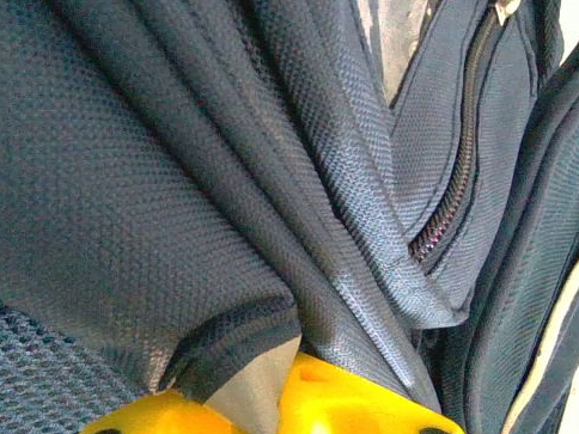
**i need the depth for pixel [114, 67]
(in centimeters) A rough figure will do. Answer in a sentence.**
The distance between the lens and pixel [114, 67] is 7 centimeters.

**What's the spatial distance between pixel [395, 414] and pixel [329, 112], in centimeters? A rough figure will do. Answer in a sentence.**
Going straight from pixel [395, 414] to pixel [329, 112] covers 6 centimeters.

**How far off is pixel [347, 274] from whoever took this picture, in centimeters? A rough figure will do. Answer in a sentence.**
In camera coordinates, pixel [347, 274] has a depth of 10 centimeters.

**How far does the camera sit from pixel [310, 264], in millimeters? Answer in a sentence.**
Seen from the camera, pixel [310, 264] lies at a depth of 94 millimeters.

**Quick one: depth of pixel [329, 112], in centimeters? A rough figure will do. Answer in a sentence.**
Pixel [329, 112] lies at roughly 10 centimeters from the camera.

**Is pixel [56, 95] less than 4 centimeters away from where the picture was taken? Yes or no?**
No.

